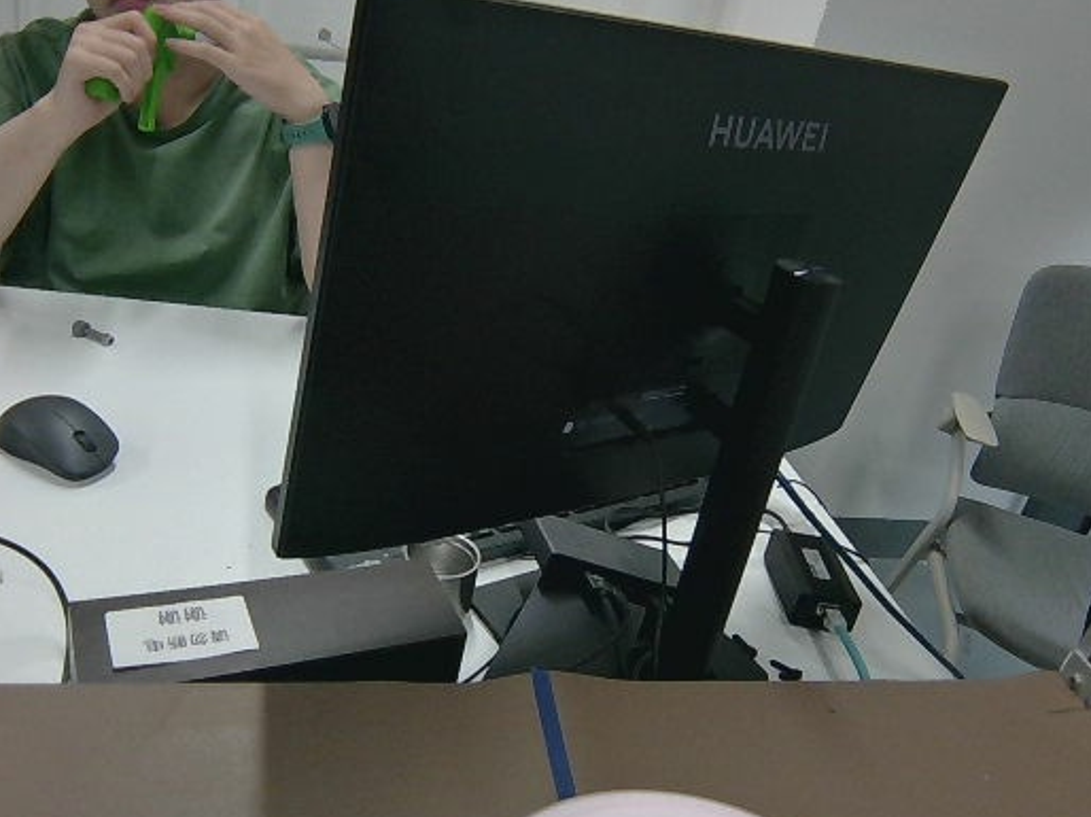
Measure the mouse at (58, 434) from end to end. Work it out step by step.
Actual size: about 9.7 cm
Endpoints: (6, 410), (114, 461)
Size in pixels = sqrt((114 - 6)^2 + (461 - 410)^2) = 119 px
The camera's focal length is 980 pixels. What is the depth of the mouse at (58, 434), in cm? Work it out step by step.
Depth = focal length * actual size / size in pixels = 980 * 9.7 / 119 = 79.9 cm
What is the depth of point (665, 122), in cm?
52.5
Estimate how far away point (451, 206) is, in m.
0.478
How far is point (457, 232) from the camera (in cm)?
48.8
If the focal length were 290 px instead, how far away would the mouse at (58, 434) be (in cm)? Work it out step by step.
Depth = focal length * actual size / size in pixels = 290 * 9.7 / 119 = 23.6 cm
